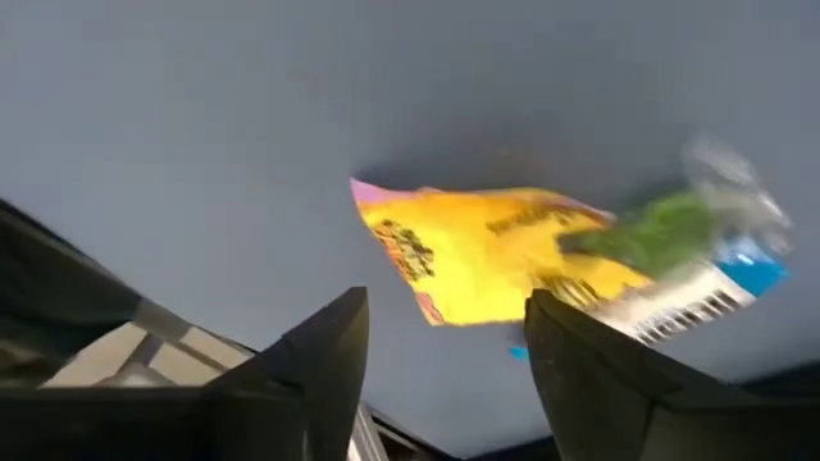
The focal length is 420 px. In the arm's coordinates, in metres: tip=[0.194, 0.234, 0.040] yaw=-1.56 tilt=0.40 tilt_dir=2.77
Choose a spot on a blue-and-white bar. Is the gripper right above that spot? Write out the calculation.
Blue-and-white bar: at (698, 301)
Spot straight below the gripper: (463, 221)
Error right in the picture ≈ 0.074 m
Error up in the picture ≈ -0.012 m
Picture right, in the arm's axes = (cos(yaw), sin(yaw)) = (cos(-1.56), sin(-1.56)) = (0.011, -1.000)
Picture up, in the arm's axes = (-sin(yaw), cos(yaw)) = (1.000, 0.011)
Move = error right · picture right + error up · picture up = 0.074 · (0.011, -1.000) + (-0.012) · (1.000, 0.011) = (-0.011, -0.074) m
New position = tip + move = (0.194, 0.234) + (-0.011, -0.074) = (0.183, 0.160) m
Length of the move = √((-0.011)² + (-0.074)²) = 0.075 m
Lined up (within 0.02 m)? 0.075 ≥ 0.02, so no
